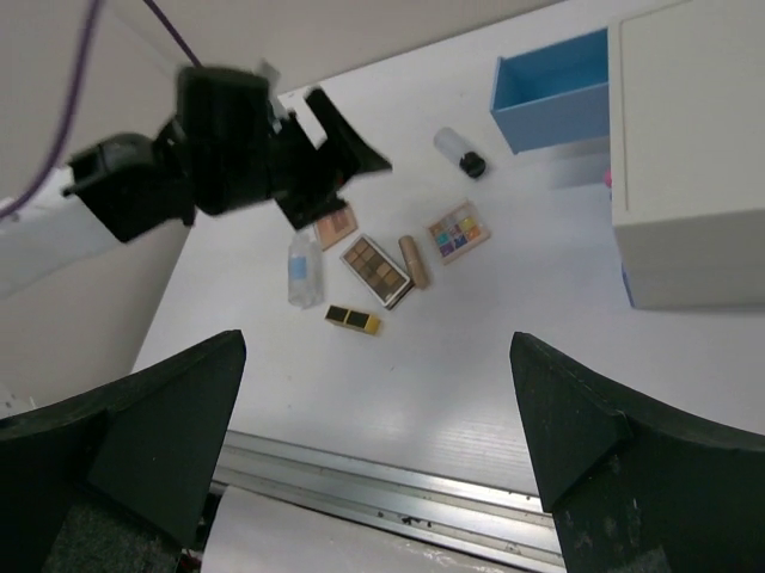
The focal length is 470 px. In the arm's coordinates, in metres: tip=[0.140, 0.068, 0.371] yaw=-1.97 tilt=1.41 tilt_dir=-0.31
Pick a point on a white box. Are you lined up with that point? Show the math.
White box: pixel (686, 60)
Going straight down, the gripper lands at: (593, 475)
Offset right in the picture ≈ 0.158 m
Offset up in the picture ≈ 0.286 m
Picture right, in the arm's axes = (cos(yaw), sin(yaw)) = (cos(-1.97), sin(-1.97)) = (-0.389, -0.921)
Picture up, in the arm's axes = (-sin(yaw), cos(yaw)) = (0.921, -0.389)
Move = offset right × picture right + offset up × picture up = 0.158 × (-0.389, -0.921) + 0.286 × (0.921, -0.389) = (0.202, -0.257) m
Goal = tip + move = (0.140, 0.068) + (0.202, -0.257) = (0.342, -0.189) m
Length of the move = √(0.202² + (-0.257)²) = 0.327 m
Lined up (within 0.02 m)? 0.327 ≥ 0.02, so no
